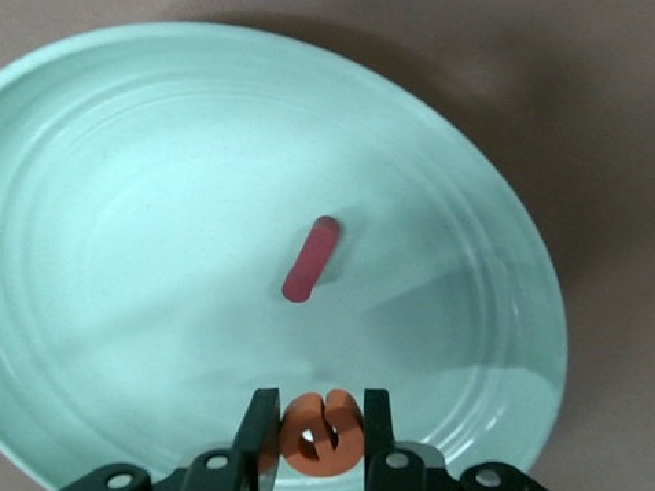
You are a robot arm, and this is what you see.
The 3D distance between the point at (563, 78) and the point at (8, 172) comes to 6.2 inches.
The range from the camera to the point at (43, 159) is 6.2 inches.
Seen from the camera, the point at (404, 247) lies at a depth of 6.2 inches.
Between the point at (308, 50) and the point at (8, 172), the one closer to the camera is the point at (308, 50).
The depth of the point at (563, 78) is 5.3 inches.
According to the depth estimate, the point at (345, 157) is 5.8 inches from the camera.
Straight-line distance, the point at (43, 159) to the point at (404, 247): 4.3 inches.
